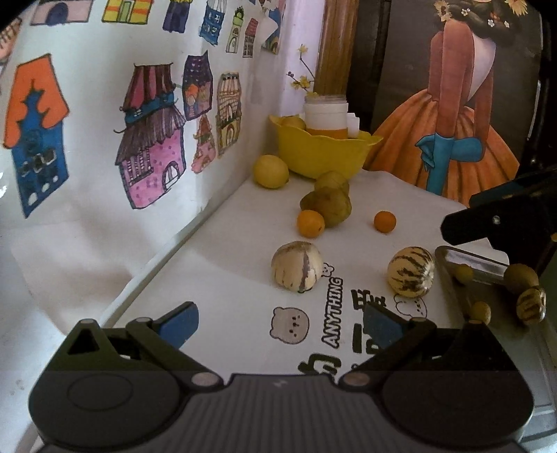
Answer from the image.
[request] Measuring horizontal pixel position from the image's left edge, is the small greenish-brown round fruit seen at (x=480, y=312) nearer to that edge than the yellow fruit seen at (x=271, y=173)?
[reply] no
[request] Is the yellow fruit seen at (x=271, y=173) the wrong answer to 'which is more to the right in this image, the yellow fruit seen at (x=271, y=173) or the tan striped round melon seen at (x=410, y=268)?'
[reply] yes
[request] If the robot turns its camera a little to the right, does the tan striped round melon move toward the middle of the view?
[reply] yes
